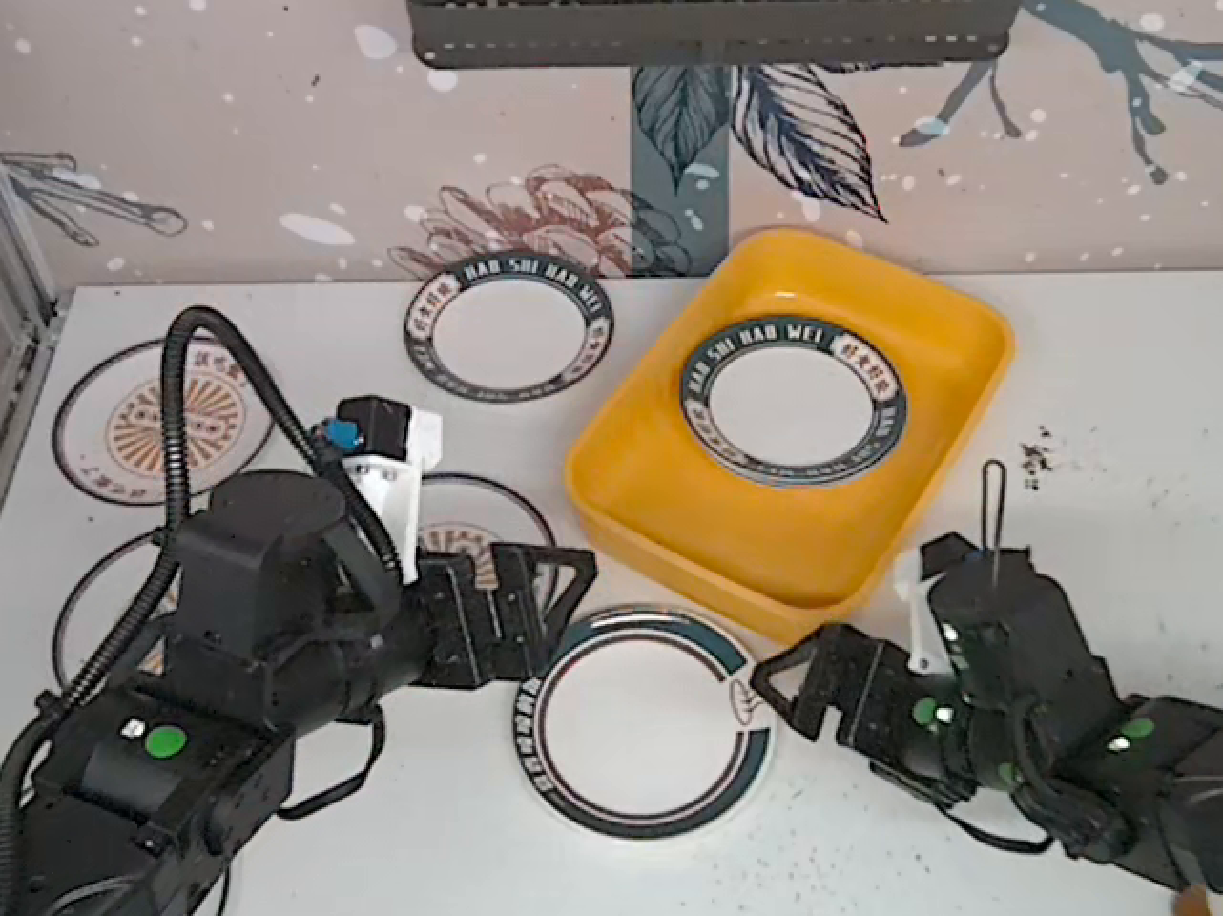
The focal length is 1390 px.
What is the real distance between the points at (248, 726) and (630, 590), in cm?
46.9
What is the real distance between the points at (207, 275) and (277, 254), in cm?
6.9
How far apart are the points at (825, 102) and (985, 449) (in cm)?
31.2
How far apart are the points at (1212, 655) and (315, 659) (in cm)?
66.3
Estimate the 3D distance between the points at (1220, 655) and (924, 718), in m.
0.34
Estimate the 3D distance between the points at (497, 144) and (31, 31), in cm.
36.9
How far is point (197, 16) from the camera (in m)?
1.06
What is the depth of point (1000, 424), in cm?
111.1
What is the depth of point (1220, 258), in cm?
124.1
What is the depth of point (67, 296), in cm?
124.7
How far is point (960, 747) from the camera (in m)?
0.74
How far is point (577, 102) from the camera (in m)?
1.13
